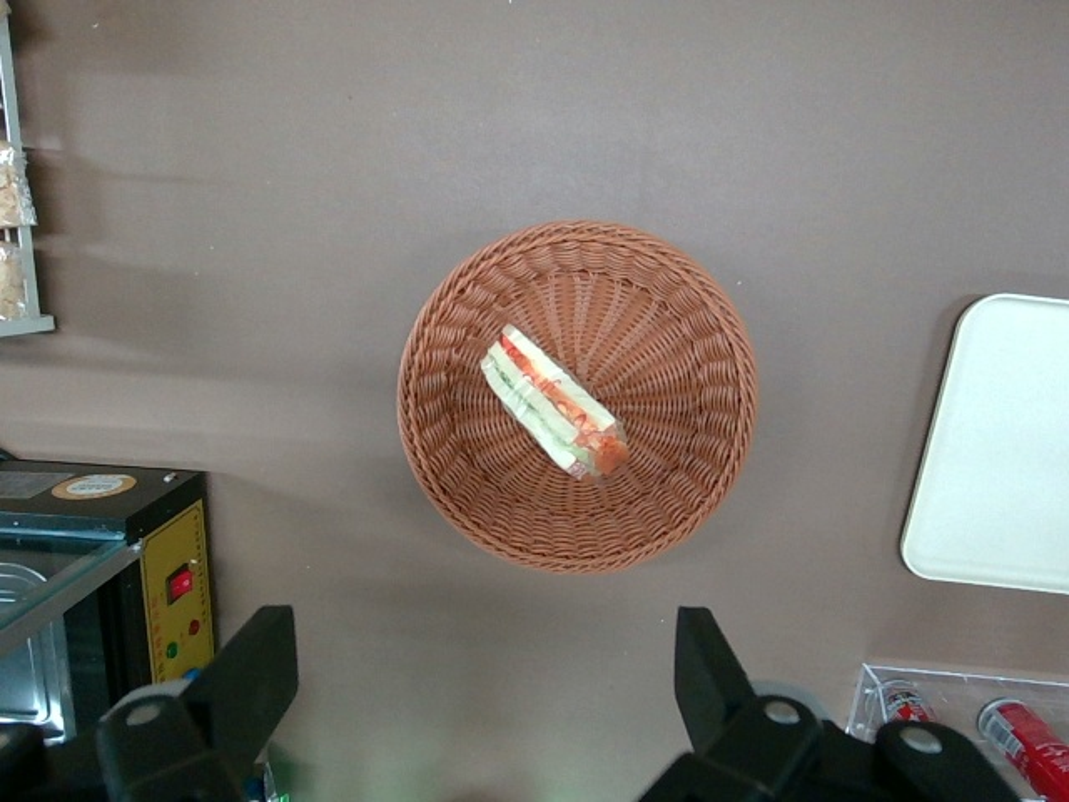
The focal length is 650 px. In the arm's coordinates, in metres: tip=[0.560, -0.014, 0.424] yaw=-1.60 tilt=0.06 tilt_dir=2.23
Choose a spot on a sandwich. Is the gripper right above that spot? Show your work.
Sandwich: at (555, 405)
Going straight down, the gripper lands at: (540, 388)
Error right in the picture ≈ 0.011 m
Error up in the picture ≈ -0.010 m
Picture right, in the arm's axes = (cos(yaw), sin(yaw)) = (cos(-1.60), sin(-1.60)) = (-0.029, -1.000)
Picture up, in the arm's axes = (-sin(yaw), cos(yaw)) = (1.000, -0.029)
Move = error right · picture right + error up · picture up = 0.011 · (-0.029, -1.000) + (-0.010) · (1.000, -0.029) = (-0.010, -0.011) m
New position = tip + move = (0.560, -0.014) + (-0.010, -0.011) = (0.550, -0.025) m
Length of the move = √((-0.010)² + (-0.011)²) = 0.015 m
Lined up (within 0.02 m)? 0.015 < 0.02, so yes
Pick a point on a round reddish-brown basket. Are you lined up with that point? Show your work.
Round reddish-brown basket: at (667, 333)
Going straight down, the gripper lands at: (540, 388)
Error right in the picture ≈ 0.106 m
Error up in the picture ≈ 0.036 m
Picture right, in the arm's axes = (cos(yaw), sin(yaw)) = (cos(-1.60), sin(-1.60)) = (-0.029, -1.000)
Picture up, in the arm's axes = (-sin(yaw), cos(yaw)) = (1.000, -0.029)
Move = error right · picture right + error up · picture up = 0.106 · (-0.029, -1.000) + 0.036 · (1.000, -0.029) = (0.033, -0.107) m
New position = tip + move = (0.560, -0.014) + (0.033, -0.107) = (0.593, -0.121) m
Length of the move = √(0.033² + (-0.107)²) = 0.112 m
Lined up (within 0.02 m)? 0.112 ≥ 0.02, so no
